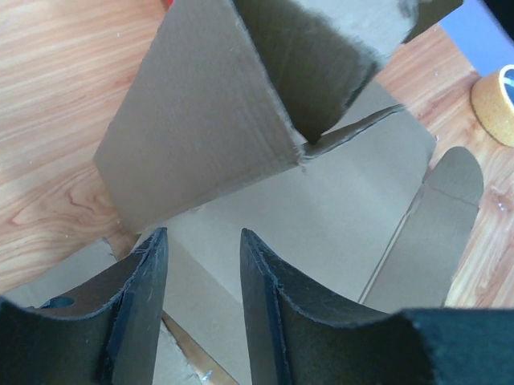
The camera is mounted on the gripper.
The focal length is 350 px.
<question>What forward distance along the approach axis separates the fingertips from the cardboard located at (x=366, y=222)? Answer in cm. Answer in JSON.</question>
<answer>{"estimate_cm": 11.2}</answer>
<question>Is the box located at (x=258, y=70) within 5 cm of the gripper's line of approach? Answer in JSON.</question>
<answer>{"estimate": false}</answer>
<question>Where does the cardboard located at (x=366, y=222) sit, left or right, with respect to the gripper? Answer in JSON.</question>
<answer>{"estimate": "right"}</answer>
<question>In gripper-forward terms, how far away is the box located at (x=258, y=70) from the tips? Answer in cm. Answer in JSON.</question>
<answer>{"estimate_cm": 1.1}</answer>
